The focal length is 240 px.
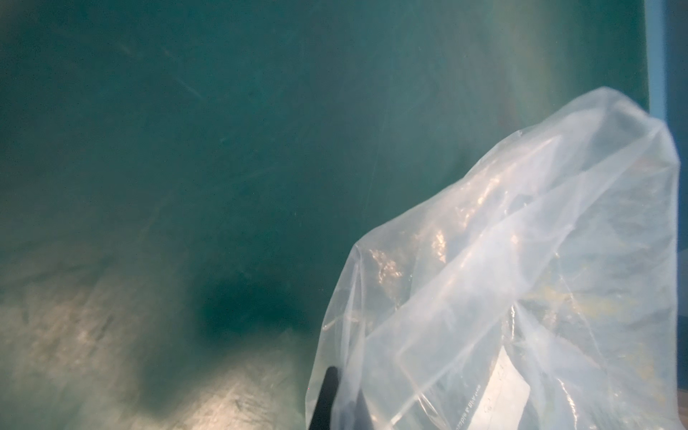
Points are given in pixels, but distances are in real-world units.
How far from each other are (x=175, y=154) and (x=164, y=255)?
33 mm

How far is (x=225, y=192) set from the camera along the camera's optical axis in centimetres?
9.0

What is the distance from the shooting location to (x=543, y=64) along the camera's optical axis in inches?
6.65

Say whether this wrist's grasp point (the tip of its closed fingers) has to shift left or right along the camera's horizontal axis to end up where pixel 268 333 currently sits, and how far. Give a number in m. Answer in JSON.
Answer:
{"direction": "left", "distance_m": 0.030}

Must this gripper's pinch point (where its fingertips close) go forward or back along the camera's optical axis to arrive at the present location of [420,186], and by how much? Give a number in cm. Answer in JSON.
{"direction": "forward", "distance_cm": 3.6}

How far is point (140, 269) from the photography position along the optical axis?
81 mm

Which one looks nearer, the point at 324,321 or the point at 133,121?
the point at 133,121

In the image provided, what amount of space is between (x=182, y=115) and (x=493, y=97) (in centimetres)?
16.9

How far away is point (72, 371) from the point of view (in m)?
0.076

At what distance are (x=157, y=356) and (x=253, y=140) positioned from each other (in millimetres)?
81

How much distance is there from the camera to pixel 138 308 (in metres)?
0.082

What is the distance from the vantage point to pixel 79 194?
0.237 feet

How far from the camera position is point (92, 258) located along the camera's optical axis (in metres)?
0.075

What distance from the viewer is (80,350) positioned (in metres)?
0.076

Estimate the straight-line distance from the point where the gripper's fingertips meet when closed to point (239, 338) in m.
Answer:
0.042

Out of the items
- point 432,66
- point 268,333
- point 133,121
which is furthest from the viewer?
point 432,66

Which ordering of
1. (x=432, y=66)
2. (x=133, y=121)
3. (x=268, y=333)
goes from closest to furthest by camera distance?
(x=133, y=121)
(x=268, y=333)
(x=432, y=66)

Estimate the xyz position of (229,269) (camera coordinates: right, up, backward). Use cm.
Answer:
(-4.3, -1.3, -9.3)

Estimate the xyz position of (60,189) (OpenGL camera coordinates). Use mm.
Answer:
(-82, 12, -70)

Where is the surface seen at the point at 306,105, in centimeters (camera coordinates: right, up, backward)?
(-1.4, 4.9, -10.0)

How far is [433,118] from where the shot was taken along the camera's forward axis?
0.130 m

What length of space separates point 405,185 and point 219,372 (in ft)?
0.380

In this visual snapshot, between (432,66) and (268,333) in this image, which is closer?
(268,333)

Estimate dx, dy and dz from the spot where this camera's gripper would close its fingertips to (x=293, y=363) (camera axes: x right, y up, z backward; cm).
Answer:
(-2.1, -0.5, -1.5)

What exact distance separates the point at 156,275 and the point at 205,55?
0.073 m

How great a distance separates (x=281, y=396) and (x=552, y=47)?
10.66 inches

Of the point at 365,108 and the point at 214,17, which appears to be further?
the point at 365,108
